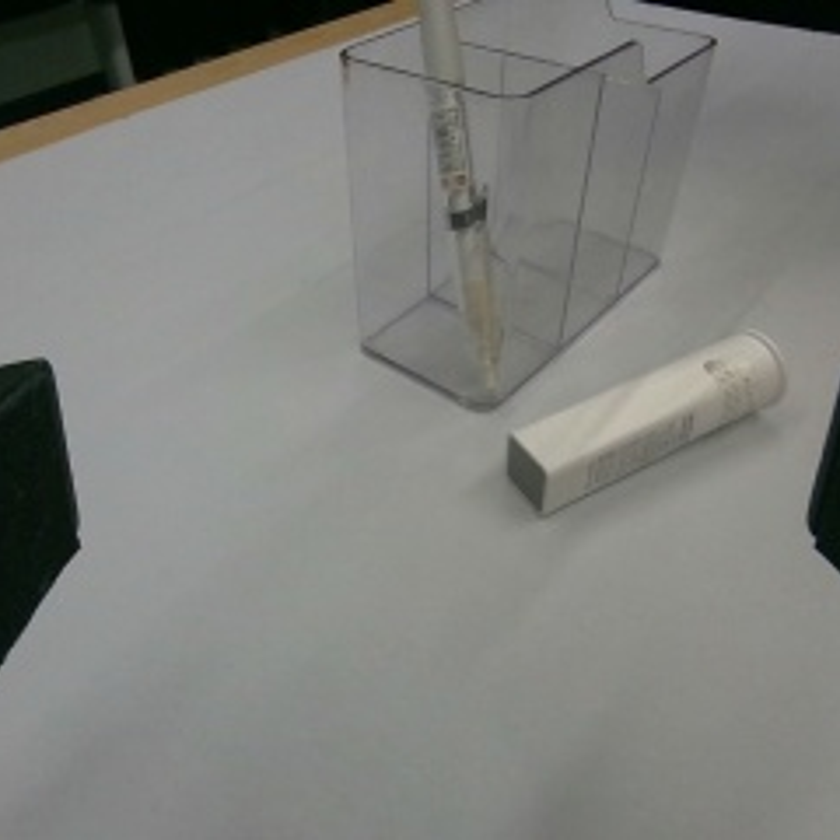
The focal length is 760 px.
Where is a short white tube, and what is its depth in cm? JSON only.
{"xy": [645, 425], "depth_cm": 21.7}
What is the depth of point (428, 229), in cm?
22.0
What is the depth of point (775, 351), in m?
0.232
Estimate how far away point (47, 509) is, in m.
0.082
